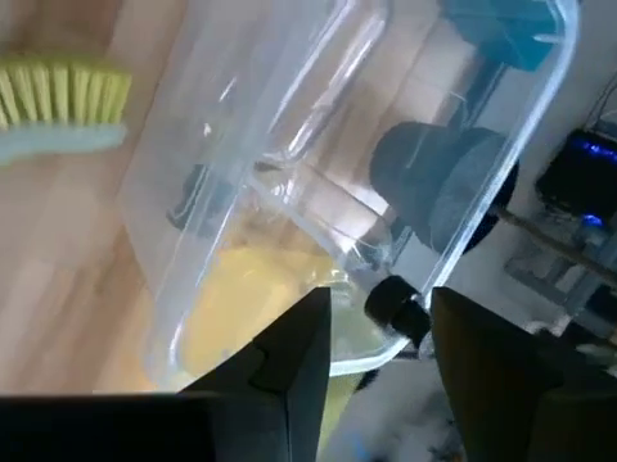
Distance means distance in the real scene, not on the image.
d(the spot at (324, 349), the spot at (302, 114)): 0.266m
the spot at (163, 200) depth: 0.303m
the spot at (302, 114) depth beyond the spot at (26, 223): 0.066m
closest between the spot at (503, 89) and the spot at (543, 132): the spot at (503, 89)
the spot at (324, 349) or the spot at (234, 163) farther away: the spot at (234, 163)
